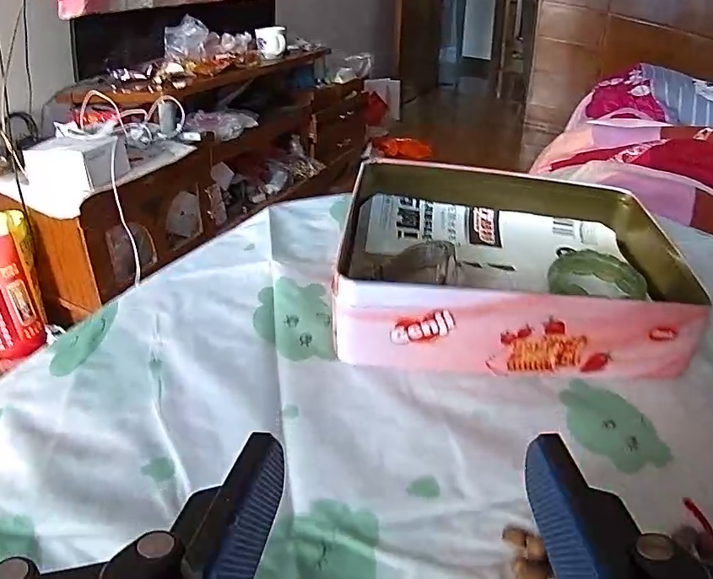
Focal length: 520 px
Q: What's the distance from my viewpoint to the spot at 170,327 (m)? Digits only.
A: 0.264
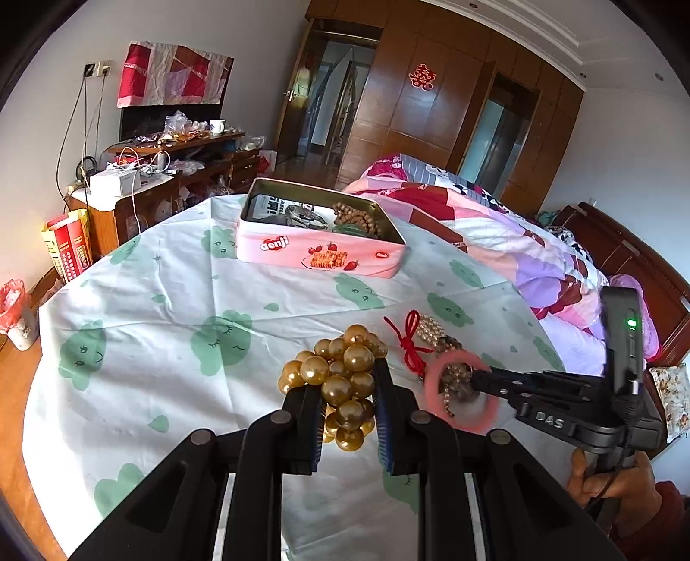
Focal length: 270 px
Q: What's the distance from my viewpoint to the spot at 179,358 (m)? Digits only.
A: 0.157
